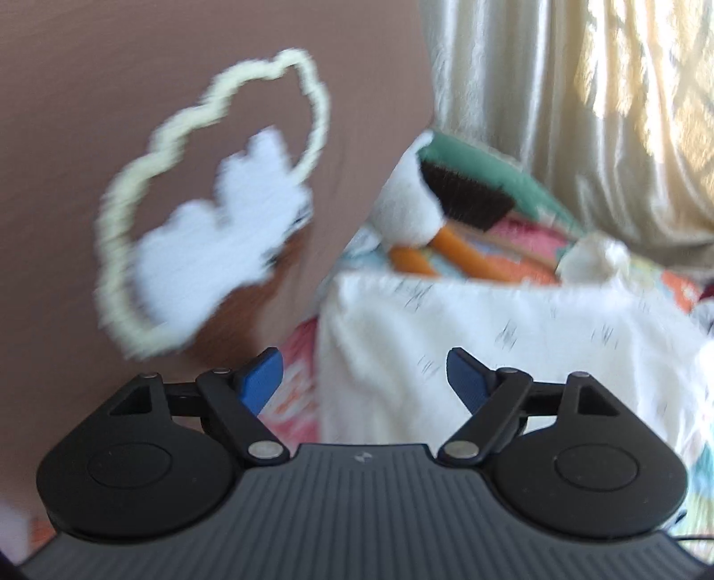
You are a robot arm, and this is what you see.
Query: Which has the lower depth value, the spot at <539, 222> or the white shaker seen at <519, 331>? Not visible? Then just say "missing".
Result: missing
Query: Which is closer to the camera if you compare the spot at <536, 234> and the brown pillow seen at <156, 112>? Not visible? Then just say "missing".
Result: the brown pillow seen at <156, 112>
